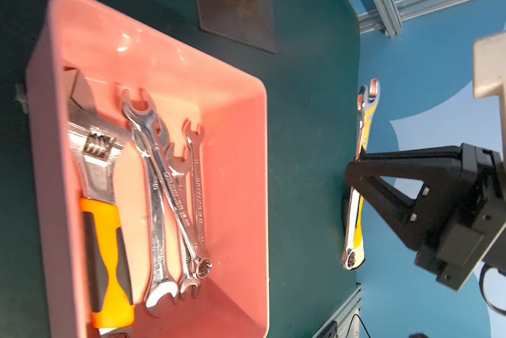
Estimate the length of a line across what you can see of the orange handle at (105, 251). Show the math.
Actual size ≈ 9.2 cm
Opposite edges: (100, 201), (114, 328)
Apparent size = sqrt((114 - 100)^2 + (328 - 201)^2) = 128 px
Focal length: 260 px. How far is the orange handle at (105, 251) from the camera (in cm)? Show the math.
Distance from the camera = focal length * actual size / apparent size = 260 * 9.2 / 128 = 18.7 cm
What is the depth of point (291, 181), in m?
0.428
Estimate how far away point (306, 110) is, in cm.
45.8
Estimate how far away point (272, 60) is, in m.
0.371
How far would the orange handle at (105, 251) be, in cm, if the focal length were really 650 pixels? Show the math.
Distance from the camera = focal length * actual size / apparent size = 650 * 9.2 / 128 = 46.7 cm
